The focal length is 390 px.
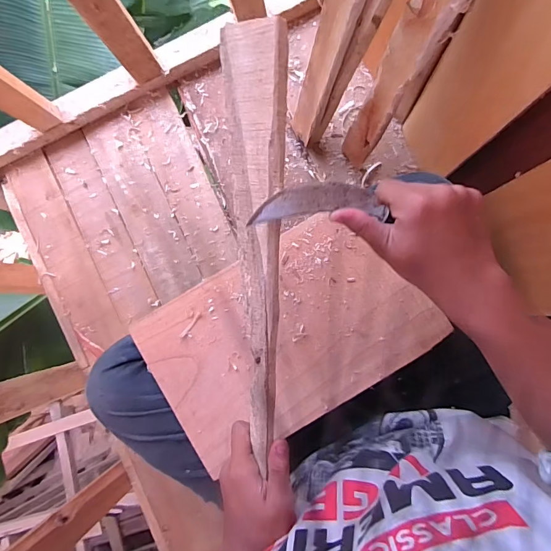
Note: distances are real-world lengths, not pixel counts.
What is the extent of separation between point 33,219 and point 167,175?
0.271 metres

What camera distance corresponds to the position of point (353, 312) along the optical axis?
45.6cm

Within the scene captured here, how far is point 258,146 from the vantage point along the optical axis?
11.12 inches

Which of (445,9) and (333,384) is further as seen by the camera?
(333,384)

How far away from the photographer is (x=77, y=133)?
73.6cm

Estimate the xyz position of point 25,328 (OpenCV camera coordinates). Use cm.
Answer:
(-69.4, 14.7, 108.3)

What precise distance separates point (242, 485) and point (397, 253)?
25.8 centimetres

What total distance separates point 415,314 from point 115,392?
371mm

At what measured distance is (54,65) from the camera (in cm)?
126.2

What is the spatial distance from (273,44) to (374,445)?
398mm

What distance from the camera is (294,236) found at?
466 mm

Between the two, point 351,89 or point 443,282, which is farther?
point 351,89

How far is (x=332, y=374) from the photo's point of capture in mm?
452

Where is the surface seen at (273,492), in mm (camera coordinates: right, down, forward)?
(-2, 199, 358)

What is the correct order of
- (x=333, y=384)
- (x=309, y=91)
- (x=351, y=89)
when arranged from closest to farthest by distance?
(x=333, y=384) < (x=309, y=91) < (x=351, y=89)

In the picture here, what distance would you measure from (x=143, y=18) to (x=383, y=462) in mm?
1321

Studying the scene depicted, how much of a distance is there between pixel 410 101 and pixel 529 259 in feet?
0.959

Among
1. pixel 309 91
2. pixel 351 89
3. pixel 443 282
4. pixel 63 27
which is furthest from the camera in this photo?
pixel 63 27

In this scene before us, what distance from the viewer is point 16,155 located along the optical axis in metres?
0.725

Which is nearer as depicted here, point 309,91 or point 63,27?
point 309,91

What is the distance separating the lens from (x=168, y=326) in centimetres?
46.7

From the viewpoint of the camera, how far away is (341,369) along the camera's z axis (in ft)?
1.482

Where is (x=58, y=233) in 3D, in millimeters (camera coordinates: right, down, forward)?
(-409, -80, 738)
